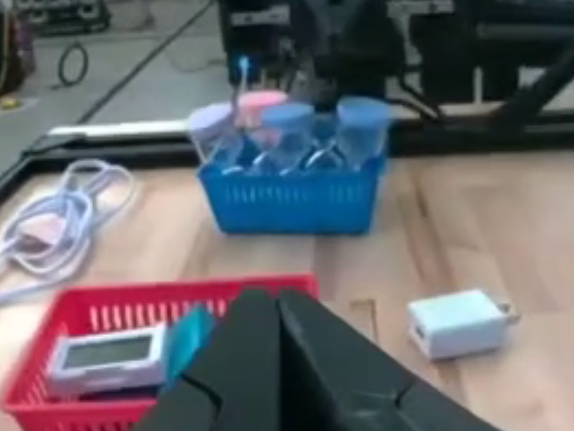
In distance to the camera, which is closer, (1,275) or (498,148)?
(1,275)

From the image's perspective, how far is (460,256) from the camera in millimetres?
548

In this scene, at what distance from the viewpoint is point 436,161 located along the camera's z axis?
72.8 centimetres

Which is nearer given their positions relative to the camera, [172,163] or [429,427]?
[429,427]

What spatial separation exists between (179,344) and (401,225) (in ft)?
0.90

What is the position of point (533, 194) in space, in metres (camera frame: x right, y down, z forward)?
(0.211, -0.019, 0.640)

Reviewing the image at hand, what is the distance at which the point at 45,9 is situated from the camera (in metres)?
4.88

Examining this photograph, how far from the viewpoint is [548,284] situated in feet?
1.66

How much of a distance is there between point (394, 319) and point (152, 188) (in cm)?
33.2

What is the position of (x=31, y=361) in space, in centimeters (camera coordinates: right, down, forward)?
(-13.4, 7.7, 36.3)

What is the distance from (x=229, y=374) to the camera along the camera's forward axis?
7.6cm

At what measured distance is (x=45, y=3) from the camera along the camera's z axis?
4.86 meters

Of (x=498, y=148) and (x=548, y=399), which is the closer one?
(x=548, y=399)

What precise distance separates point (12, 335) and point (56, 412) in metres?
0.18

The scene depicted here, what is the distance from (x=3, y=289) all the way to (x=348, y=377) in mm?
517

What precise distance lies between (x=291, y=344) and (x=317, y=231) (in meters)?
0.51

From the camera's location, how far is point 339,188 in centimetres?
57.2

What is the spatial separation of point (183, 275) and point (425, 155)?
319 mm

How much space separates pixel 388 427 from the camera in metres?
0.07

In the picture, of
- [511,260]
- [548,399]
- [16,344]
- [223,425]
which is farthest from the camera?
[511,260]

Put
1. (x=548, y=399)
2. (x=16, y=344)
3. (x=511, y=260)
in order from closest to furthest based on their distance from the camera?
(x=548, y=399) → (x=16, y=344) → (x=511, y=260)

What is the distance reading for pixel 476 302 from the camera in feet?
1.46

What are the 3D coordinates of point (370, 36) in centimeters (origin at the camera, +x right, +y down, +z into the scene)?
(6.1, -13.4, 53.8)
